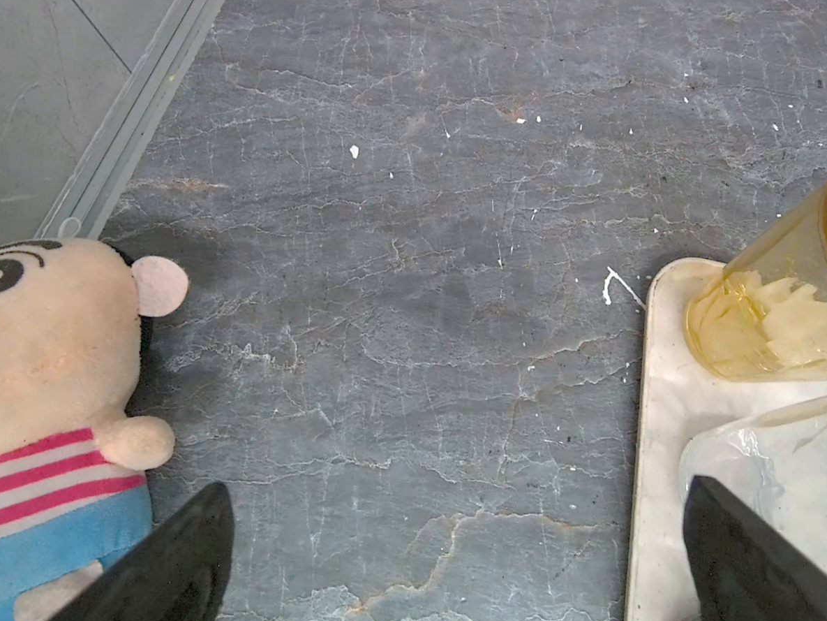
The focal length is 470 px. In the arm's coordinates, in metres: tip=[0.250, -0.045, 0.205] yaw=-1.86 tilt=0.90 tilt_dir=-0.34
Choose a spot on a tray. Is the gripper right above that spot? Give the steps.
Tray: pixel (659, 414)
Spot straight below the gripper: (440, 492)
Error right in the picture ≈ 0.132 m
Error up in the picture ≈ 0.039 m
Picture right, in the arm's axes = (cos(yaw), sin(yaw)) = (cos(-1.86), sin(-1.86)) = (-0.285, -0.958)
Picture up, in the arm's axes = (-sin(yaw), cos(yaw)) = (0.958, -0.285)
Move = error right × picture right + error up × picture up = 0.132 × (-0.285, -0.958) + 0.039 × (0.958, -0.285) = (0.000, -0.138) m
Target = tip + move = (0.250, -0.045) + (0.000, -0.138) = (0.250, -0.183) m
Length of the move = √(0.000² + (-0.138)²) = 0.138 m
Lined up (within 0.02 m)? 0.138 ≥ 0.02, so no
